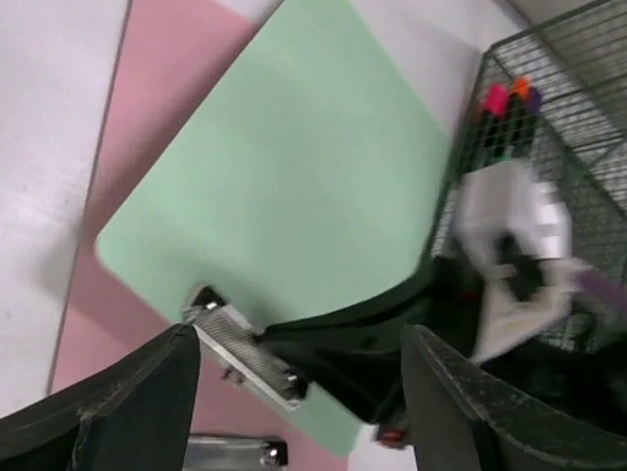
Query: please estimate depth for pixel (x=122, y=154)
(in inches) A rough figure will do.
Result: ~13in.
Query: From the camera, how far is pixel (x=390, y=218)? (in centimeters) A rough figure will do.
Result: ~47cm.
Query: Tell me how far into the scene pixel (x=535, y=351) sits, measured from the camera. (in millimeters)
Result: ~270mm.
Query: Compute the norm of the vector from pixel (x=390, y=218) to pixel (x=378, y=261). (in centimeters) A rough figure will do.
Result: ~4cm.
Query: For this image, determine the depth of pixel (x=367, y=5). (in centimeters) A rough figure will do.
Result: ~48cm.
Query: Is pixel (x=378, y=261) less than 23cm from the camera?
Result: No.
